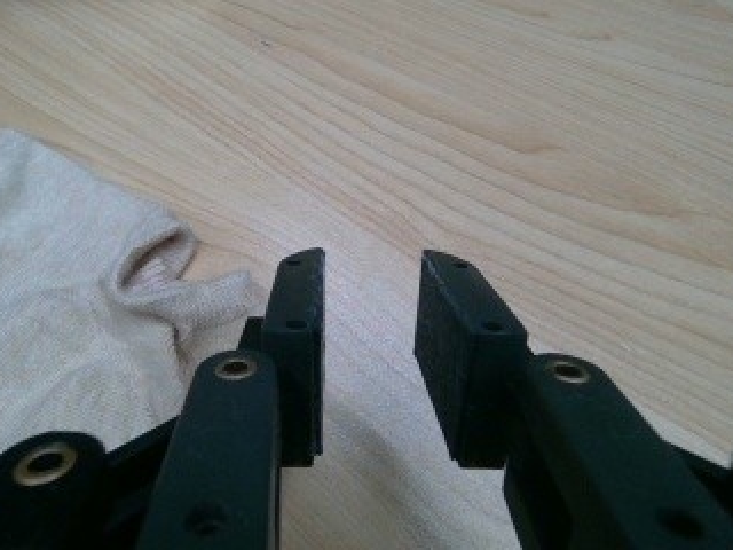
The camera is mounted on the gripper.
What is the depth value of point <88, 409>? 4.7 inches
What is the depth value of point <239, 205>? 6.6 inches
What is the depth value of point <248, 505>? 1.9 inches
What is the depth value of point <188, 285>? 5.5 inches
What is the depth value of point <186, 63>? 8.6 inches
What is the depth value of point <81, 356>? 5.0 inches
